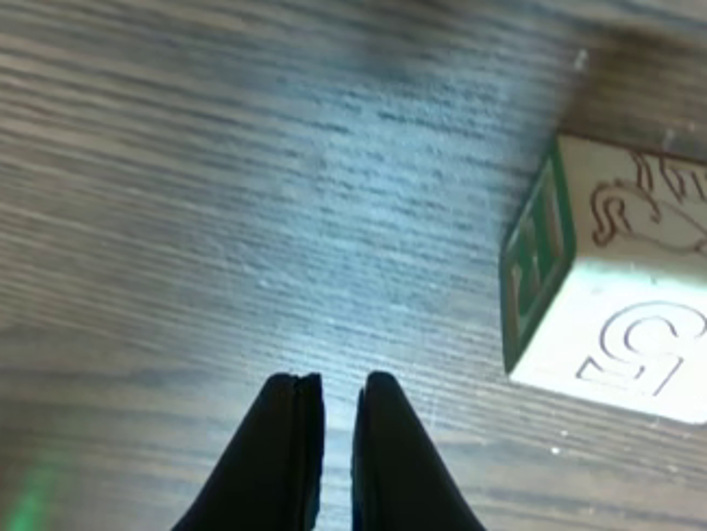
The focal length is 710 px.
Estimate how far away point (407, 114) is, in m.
0.117
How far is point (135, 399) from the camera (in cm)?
18.2
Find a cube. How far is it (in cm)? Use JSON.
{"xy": [651, 301], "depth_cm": 9.2}
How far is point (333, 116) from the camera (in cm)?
12.0
